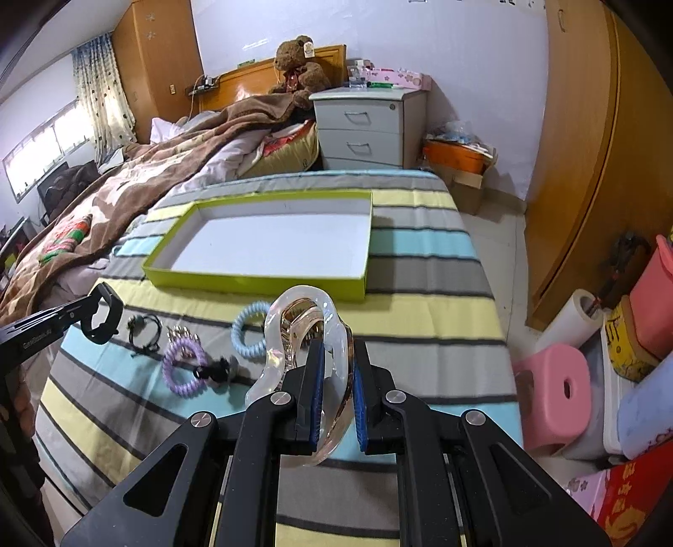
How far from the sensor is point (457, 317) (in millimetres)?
212

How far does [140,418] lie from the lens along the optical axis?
0.165m

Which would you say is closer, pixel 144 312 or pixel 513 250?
pixel 144 312

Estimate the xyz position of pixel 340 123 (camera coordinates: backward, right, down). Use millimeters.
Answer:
(-921, 25, -656)

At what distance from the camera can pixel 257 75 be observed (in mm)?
1278

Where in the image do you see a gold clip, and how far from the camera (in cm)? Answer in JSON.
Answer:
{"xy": [181, 335], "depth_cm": 22.8}

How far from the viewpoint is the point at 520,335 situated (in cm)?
69.0

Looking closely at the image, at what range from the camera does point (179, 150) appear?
1.031 metres

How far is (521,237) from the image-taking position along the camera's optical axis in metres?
1.002

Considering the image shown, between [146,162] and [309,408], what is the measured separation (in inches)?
68.08

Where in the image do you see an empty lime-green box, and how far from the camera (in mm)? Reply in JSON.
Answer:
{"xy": [252, 282], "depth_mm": 235}

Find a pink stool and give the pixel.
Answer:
[555, 391]

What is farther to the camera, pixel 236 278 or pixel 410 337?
pixel 236 278

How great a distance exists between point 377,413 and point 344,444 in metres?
0.113

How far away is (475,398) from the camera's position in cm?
16.1

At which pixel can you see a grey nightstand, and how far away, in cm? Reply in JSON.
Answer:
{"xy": [366, 126], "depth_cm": 88.7}

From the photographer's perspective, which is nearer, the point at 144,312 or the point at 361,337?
the point at 361,337

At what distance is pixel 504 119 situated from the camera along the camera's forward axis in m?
0.880

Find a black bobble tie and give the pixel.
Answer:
(214, 370)

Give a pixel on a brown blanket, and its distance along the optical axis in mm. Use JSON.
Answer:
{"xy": [126, 189], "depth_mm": 697}

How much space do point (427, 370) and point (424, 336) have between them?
3.1 centimetres

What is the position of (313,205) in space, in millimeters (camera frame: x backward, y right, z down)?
(-334, -28, -102)

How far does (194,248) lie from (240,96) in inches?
71.57
